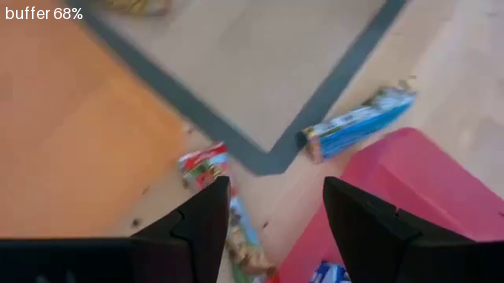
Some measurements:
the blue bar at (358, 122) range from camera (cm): 25.5
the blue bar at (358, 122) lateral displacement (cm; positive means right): 9.5
